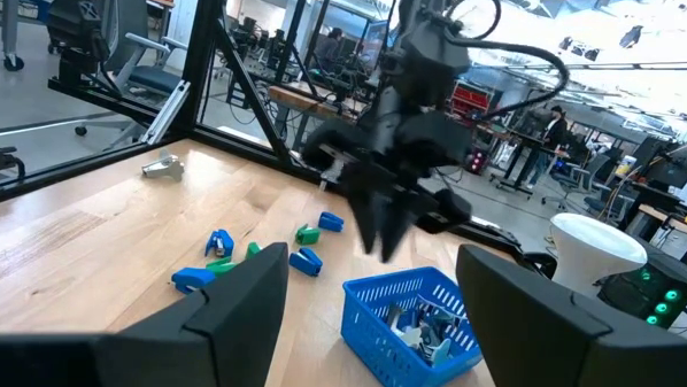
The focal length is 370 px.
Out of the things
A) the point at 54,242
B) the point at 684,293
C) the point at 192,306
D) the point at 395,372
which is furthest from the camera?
the point at 684,293

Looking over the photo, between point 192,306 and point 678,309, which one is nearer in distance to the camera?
point 192,306

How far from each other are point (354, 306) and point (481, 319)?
0.261 meters

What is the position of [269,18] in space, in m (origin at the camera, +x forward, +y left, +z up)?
(3.715, 0.736, 1.734)

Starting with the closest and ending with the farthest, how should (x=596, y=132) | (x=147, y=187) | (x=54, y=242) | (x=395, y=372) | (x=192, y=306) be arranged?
1. (x=192, y=306)
2. (x=395, y=372)
3. (x=54, y=242)
4. (x=147, y=187)
5. (x=596, y=132)

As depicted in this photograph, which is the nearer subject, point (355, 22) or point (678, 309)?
point (678, 309)

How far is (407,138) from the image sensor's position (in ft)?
1.154

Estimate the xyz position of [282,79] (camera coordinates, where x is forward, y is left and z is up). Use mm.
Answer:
(2273, 373, 690)

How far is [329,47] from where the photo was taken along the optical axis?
2951 mm

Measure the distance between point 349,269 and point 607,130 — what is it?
16.334ft

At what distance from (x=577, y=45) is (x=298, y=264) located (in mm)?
5070

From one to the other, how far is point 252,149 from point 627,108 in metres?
4.995

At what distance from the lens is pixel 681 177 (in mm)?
3194

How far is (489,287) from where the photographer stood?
0.285ft

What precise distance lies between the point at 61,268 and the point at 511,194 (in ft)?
14.824

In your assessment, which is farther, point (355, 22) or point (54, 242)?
point (355, 22)

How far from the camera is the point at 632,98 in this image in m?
4.250

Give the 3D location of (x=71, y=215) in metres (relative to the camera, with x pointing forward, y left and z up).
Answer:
(0.398, 0.293, -0.024)

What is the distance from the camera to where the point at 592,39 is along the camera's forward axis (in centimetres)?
426.7

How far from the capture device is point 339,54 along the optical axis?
290.9 centimetres

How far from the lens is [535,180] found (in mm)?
4514

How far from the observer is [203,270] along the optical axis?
35.7cm

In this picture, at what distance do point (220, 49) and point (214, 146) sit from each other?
0.198 metres
